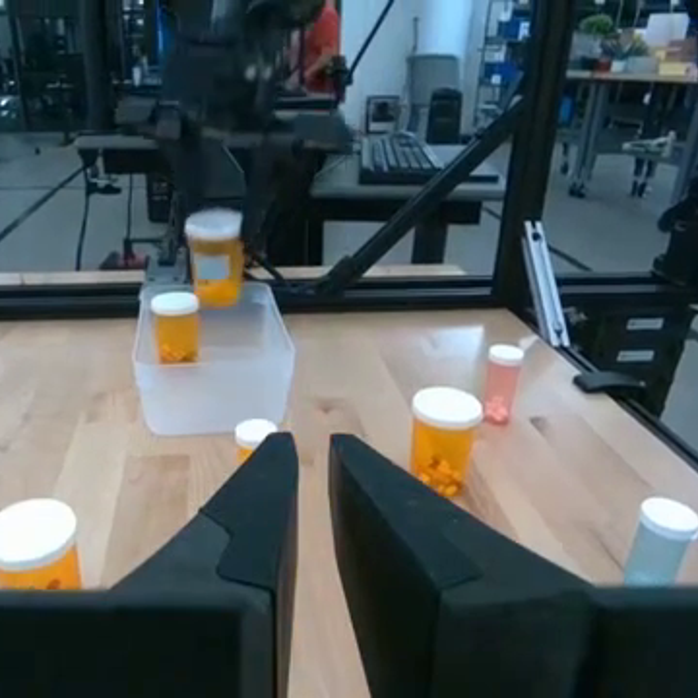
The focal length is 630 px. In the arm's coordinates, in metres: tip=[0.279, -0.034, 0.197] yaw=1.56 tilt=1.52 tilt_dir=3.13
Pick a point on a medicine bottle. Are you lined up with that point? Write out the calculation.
Medicine bottle: pixel (448, 413)
Spot straight below the gripper: below the picture
Offset right in the picture: about 0.113 m
Offset up in the picture: about 0.267 m
Picture right, in the arm's axes = (cos(yaw), sin(yaw)) = (cos(1.56), sin(1.56)) = (0.011, 1.000)
Picture up, in the arm's axes = (-sin(yaw), cos(yaw)) = (-1.000, 0.011)
Move = offset right * picture right + offset up * picture up = 0.113 * (0.011, 1.000) + 0.267 * (-1.000, 0.011) = (-0.266, 0.116) m
Goal = tip + move = (0.279, -0.034) + (-0.266, 0.116) = (0.013, 0.082) m
Distance to move = sqrt((-0.266)^2 + 0.116^2) = 0.290 m
Lined up (within 0.02 m)? 0.290 >= 0.02, so no
